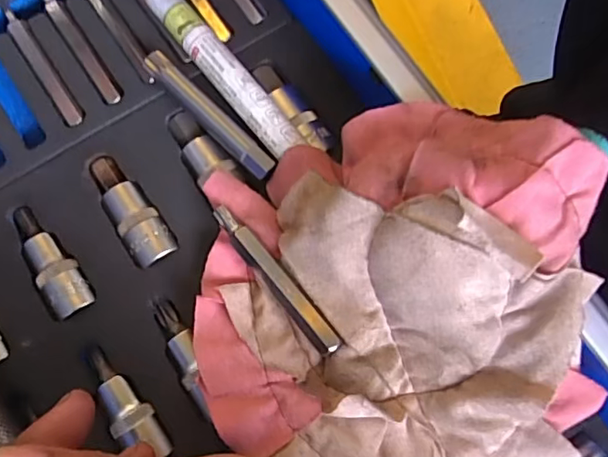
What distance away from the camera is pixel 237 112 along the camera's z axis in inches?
9.40

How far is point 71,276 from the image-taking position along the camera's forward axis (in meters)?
0.23

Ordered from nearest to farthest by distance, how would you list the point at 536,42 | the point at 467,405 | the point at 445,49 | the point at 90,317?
the point at 467,405 → the point at 90,317 → the point at 445,49 → the point at 536,42

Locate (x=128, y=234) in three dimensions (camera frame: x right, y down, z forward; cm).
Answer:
(-7.5, 0.3, 23.1)

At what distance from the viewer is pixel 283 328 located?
0.22 m

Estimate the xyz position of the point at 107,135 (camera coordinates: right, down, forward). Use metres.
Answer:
(-0.088, -0.042, 0.243)

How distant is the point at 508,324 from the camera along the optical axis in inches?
7.86

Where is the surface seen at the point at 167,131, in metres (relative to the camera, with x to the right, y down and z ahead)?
(-0.063, -0.044, 0.248)

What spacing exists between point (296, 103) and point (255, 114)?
0.089 feet

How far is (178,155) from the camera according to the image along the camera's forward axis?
0.24 meters

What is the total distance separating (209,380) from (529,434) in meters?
0.12

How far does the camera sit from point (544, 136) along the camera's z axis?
7.24 inches

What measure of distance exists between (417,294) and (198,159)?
11.4cm

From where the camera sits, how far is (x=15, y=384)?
0.709 ft

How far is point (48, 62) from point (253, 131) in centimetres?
10.1

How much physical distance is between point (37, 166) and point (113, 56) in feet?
0.20

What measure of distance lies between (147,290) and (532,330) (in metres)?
0.15

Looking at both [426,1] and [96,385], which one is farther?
[426,1]

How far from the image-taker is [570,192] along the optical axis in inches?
7.31

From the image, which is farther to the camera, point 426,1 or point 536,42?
point 536,42

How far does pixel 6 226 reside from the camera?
232 millimetres

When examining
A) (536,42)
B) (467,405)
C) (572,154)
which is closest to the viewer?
(572,154)

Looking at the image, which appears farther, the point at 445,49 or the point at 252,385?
the point at 445,49
